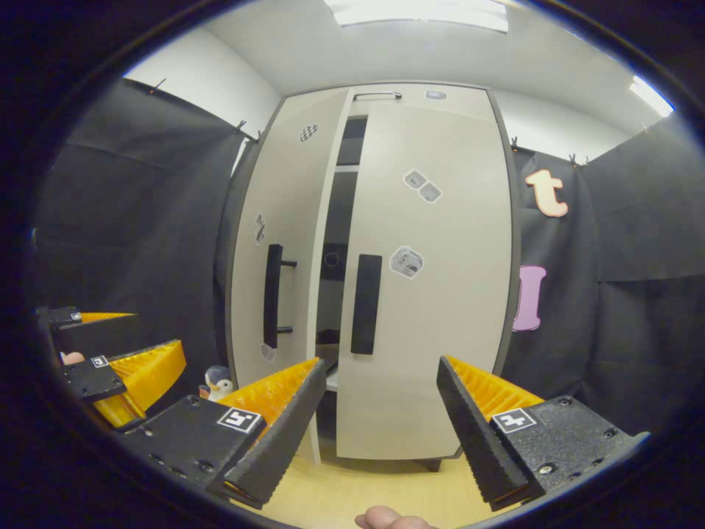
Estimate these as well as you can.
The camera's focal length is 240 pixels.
**Question:** Let me know the depth of the surface at (391, 120). Tell me briefly.
**Answer:** Its depth is about 31.1 centimeters.

**Question:** Seen from the camera, which is farther off, the surface at (240, 416) or the surface at (432, 365)? Tell me briefly.
**Answer:** The surface at (432, 365) is further away.

**Question:** Depth estimate for the surface at (542, 275), please. Tell me briefly.
**Answer:** I'd say 70.2 centimeters.

